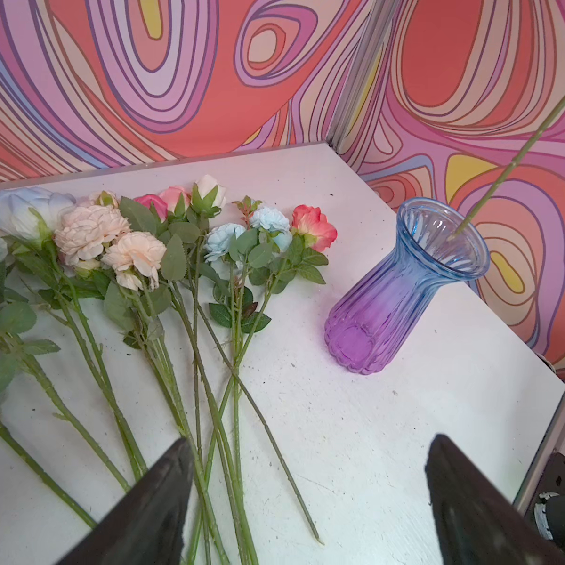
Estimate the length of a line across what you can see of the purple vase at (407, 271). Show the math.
True size ≈ 21.8 cm
Opposite edges: (328, 346), (460, 222)
Size in pixels = √((460 − 328)² + (346 − 222)²) = 181 px
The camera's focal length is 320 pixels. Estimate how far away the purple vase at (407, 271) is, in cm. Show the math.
Distance from the camera = focal length × true size / size in pixels = 320 × 21.8 / 181 = 38.5 cm
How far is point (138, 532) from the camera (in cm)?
6.5
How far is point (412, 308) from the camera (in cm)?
35.0
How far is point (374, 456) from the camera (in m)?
0.385
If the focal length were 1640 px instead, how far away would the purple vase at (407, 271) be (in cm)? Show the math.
Distance from the camera = focal length × true size / size in pixels = 1640 × 21.8 / 181 = 197.5 cm
